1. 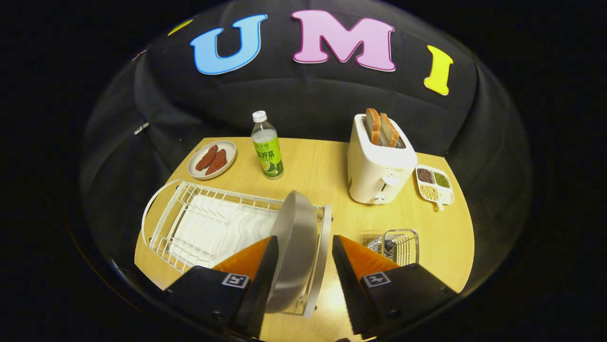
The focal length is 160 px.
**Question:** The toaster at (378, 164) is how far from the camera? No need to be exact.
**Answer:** ~0.25 m

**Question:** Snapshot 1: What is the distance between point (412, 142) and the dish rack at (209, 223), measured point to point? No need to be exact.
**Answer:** ~0.85 m

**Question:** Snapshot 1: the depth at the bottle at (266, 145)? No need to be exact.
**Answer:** ~0.32 m

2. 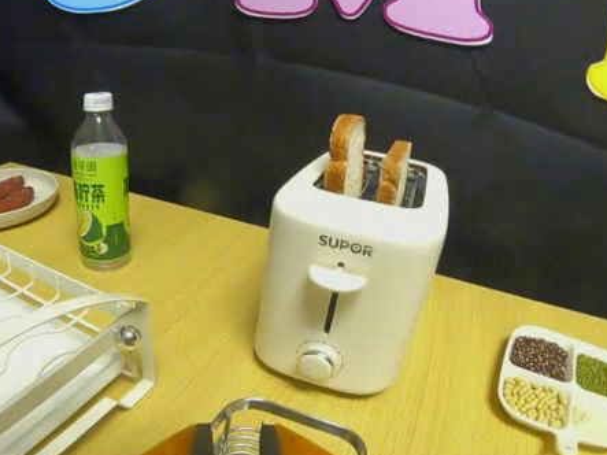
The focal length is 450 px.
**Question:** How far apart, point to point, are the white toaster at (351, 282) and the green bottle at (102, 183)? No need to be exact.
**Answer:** ~0.27 m

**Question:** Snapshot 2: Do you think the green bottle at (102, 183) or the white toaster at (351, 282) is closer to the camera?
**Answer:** the white toaster

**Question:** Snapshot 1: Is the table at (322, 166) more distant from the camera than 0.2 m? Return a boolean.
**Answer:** true

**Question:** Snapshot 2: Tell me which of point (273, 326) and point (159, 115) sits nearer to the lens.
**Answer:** point (273, 326)

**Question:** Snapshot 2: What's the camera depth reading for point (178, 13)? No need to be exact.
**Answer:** ~0.56 m

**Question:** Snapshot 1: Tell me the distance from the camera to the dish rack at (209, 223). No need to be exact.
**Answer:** ~0.31 m

